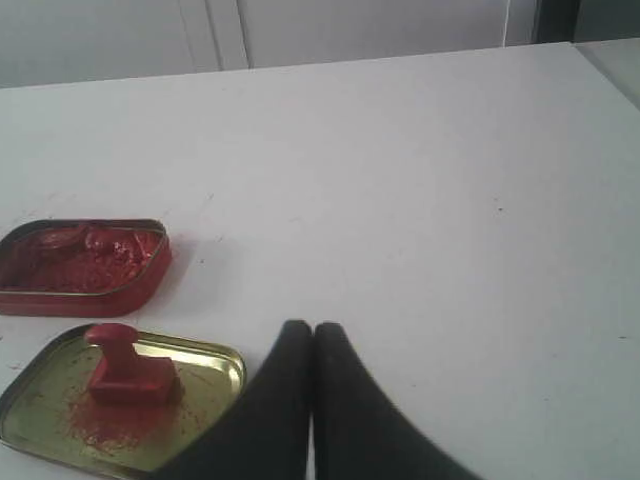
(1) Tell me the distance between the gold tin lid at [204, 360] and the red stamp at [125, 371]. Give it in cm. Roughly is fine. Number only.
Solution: 4
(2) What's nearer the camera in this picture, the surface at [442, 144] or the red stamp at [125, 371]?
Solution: red stamp at [125, 371]
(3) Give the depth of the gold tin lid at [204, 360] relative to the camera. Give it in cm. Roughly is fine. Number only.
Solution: 31
